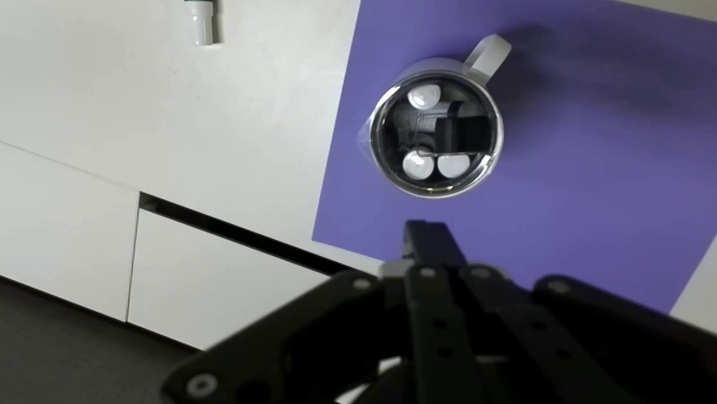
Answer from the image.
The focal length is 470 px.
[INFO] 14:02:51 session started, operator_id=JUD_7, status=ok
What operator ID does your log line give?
JUD_7
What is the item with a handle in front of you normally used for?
Holding drinks
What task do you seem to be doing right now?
Possibly reaching toward a mug
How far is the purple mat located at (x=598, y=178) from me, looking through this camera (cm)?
39.8 cm
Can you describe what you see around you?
I'm looking down at a white surface partly covered by a purple sheet, with a handled mug on it that has white round things and a dark item visible in its top. A small white and green object lies near the top edge, and there are white drawer-like panels on the left. My black gripper is at the bottom of the view.
